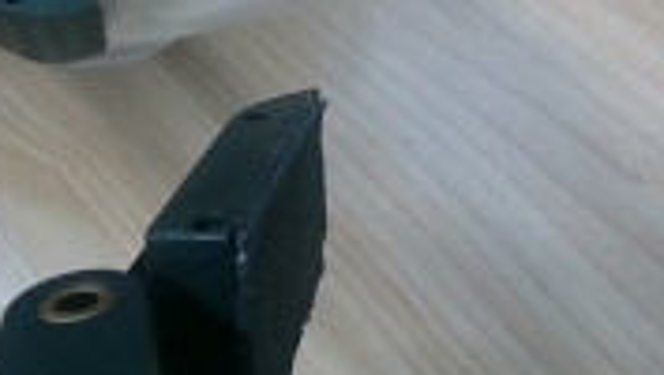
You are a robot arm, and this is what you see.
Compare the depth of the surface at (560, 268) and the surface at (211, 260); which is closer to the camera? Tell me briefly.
The surface at (211, 260) is nearer the lens.

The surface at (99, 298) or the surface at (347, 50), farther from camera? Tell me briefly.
My answer is the surface at (347, 50).

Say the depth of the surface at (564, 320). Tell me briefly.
Depth: 21.4 centimeters.

